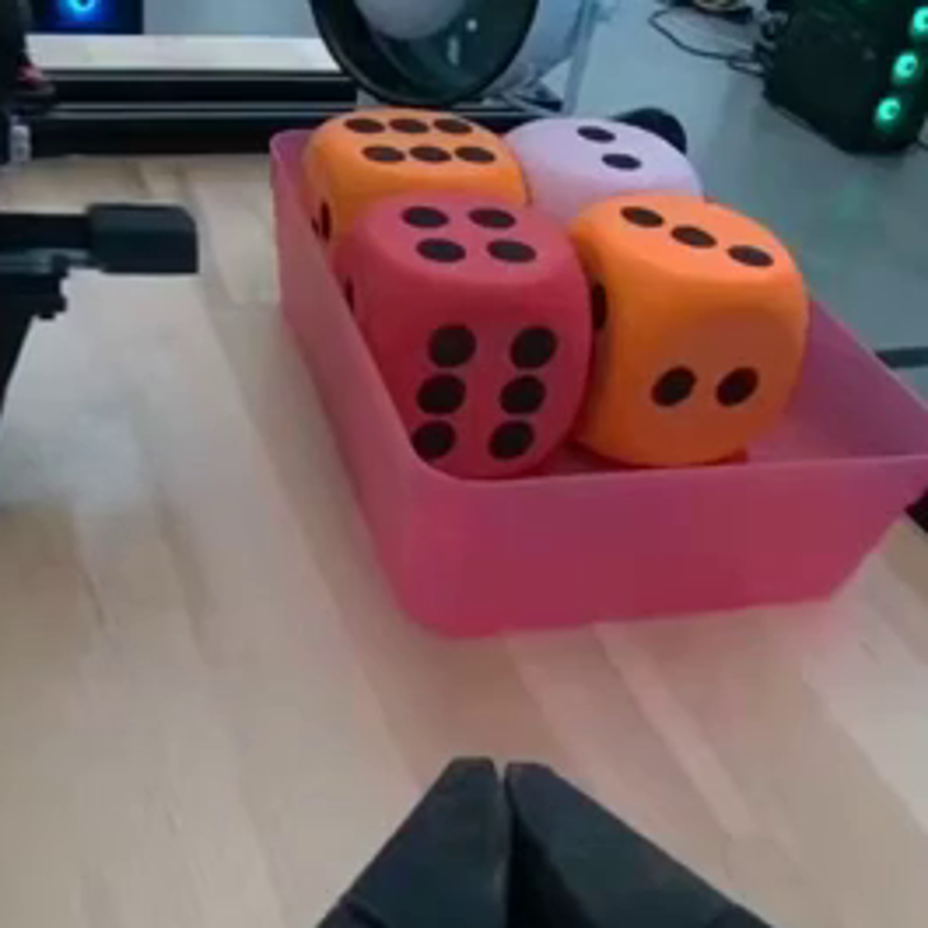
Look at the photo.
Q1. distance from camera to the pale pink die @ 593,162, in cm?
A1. about 45.4 centimetres

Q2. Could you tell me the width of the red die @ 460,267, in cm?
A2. about 7.6 centimetres

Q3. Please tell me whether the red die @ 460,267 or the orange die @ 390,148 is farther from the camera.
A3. the orange die

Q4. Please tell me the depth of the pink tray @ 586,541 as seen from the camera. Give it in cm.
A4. about 34.7 centimetres

